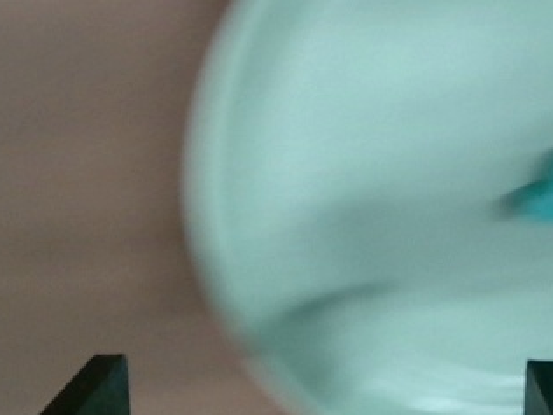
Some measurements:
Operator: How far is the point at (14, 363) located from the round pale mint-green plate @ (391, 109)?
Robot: 14.4 centimeters
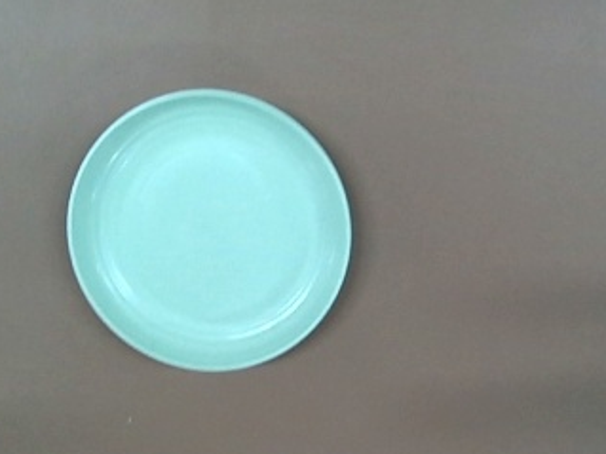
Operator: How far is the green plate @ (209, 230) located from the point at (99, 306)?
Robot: 9.6 centimeters
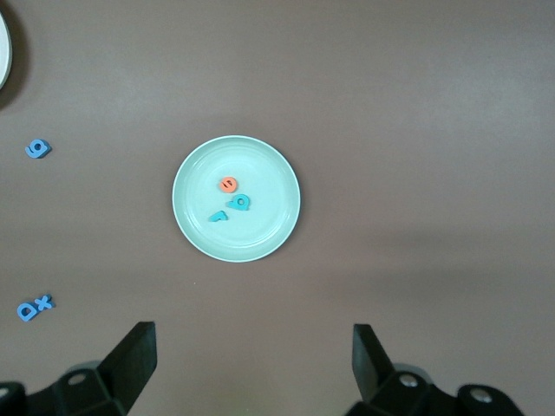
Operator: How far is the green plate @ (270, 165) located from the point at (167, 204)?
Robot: 18.1 centimeters
